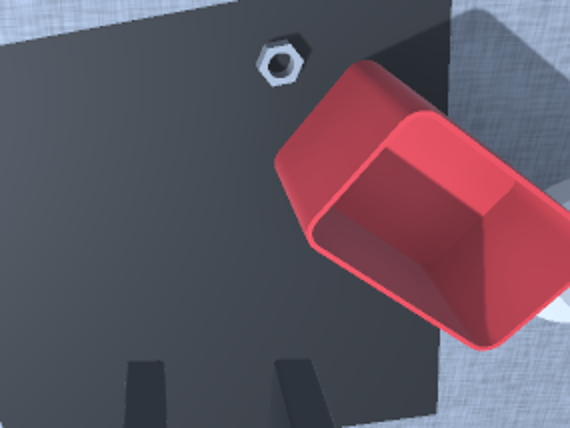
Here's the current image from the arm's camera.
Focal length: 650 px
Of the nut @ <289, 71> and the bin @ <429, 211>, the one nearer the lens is the nut.
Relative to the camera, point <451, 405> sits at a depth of 0.475 metres.
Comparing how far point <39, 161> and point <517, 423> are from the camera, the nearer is point <39, 161>.
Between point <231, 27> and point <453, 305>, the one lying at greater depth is point <453, 305>.
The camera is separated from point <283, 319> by 0.414 metres.
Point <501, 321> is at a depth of 0.351 metres.
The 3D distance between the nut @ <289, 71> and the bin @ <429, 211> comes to 0.120 metres.
